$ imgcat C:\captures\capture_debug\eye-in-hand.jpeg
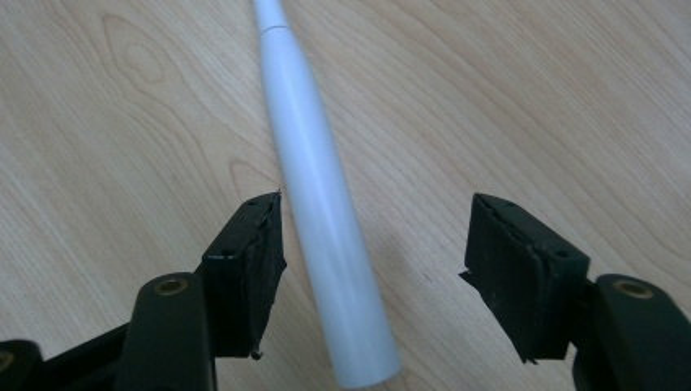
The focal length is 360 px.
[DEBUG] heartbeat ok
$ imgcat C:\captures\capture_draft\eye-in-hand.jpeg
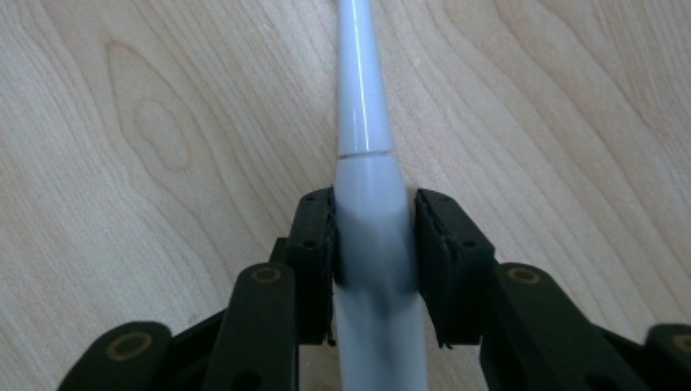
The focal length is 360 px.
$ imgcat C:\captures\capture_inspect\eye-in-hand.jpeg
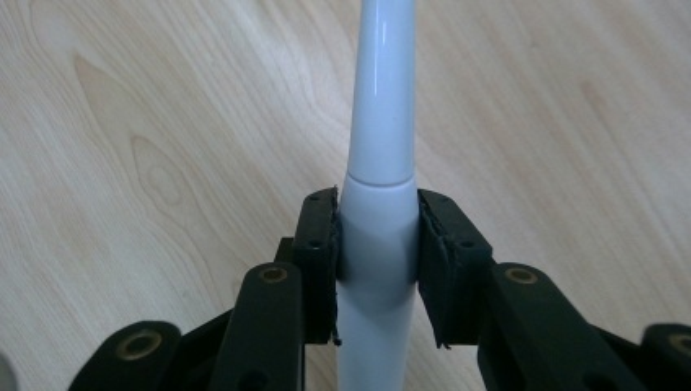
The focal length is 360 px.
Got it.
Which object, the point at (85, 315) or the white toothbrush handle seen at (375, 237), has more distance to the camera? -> The point at (85, 315)
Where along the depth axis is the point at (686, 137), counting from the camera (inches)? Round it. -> 8 in
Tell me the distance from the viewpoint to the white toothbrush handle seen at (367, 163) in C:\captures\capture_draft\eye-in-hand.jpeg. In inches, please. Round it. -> 3 in
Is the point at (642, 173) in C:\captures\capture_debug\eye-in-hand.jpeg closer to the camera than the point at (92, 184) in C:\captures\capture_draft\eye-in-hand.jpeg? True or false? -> False
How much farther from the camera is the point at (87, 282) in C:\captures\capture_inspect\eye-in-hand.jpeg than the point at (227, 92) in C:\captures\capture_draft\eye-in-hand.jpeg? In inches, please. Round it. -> 3 in
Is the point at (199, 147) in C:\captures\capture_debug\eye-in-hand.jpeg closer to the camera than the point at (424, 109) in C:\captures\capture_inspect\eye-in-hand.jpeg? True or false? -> True
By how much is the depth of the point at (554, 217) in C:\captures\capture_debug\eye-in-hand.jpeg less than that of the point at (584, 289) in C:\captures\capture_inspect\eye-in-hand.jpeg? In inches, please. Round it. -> 1 in
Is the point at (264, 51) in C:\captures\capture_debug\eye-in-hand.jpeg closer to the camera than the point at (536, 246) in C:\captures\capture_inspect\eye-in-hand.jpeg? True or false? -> True
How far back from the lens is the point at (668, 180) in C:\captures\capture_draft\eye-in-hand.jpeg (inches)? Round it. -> 4 in
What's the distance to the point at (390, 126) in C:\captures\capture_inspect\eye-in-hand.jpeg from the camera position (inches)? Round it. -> 3 in
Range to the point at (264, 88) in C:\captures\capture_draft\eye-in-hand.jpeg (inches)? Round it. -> 4 in
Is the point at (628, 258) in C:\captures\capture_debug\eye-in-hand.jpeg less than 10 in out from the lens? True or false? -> True
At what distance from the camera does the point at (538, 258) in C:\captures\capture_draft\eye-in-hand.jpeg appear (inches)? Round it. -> 4 in
